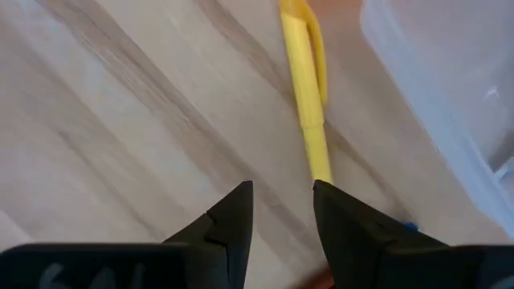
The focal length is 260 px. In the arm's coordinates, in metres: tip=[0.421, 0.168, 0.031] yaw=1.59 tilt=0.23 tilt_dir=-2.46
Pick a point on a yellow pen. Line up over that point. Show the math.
Yellow pen: at (307, 96)
Where the gripper would land: (286, 170)
Error right in the picture ~ 0.010 m
Error up in the picture ~ 0.039 m
Picture right, in the arm's axes = (cos(yaw), sin(yaw)) = (cos(1.59), sin(1.59)) = (-0.019, 1.000)
Picture up, in the arm's axes = (-sin(yaw), cos(yaw)) = (-1.000, -0.019)
Move = error right * picture right + error up * picture up = 0.010 * (-0.019, 1.000) + 0.039 * (-1.000, -0.019) = (-0.039, 0.009) m
Target = tip + move = (0.421, 0.168) + (-0.039, 0.009) = (0.382, 0.177) m
Length of the move = sqrt((-0.039)**2 + 0.009**2) = 0.040 m
Lined up before the move (within 0.02 m)? 0.040 >= 0.02, so no
